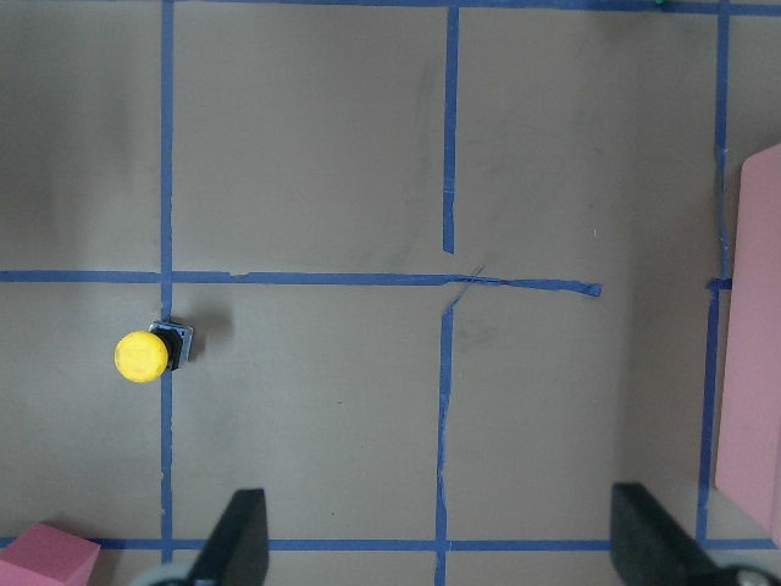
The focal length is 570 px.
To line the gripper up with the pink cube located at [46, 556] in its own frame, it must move 18.6 cm down.
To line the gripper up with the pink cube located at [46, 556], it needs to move 29.7 cm to the left.
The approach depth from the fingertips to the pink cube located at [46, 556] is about 27.8 cm.
